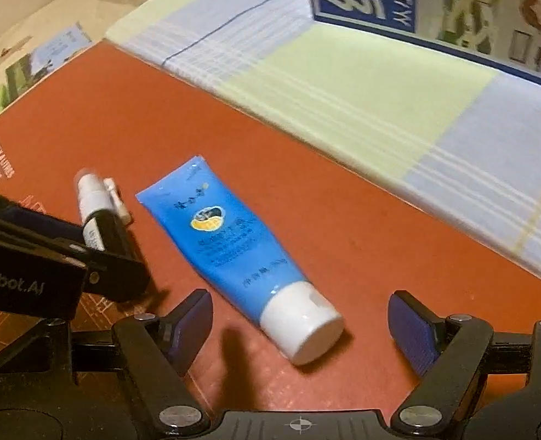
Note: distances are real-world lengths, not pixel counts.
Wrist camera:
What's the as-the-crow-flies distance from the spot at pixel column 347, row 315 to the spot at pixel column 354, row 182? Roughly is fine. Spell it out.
Seven centimetres.
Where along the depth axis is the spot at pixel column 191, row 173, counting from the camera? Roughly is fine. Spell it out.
Twenty-four centimetres.
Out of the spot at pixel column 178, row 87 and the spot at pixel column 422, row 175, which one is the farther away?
The spot at pixel column 178, row 87.
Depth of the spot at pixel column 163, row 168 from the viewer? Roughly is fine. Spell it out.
Twenty-five centimetres.
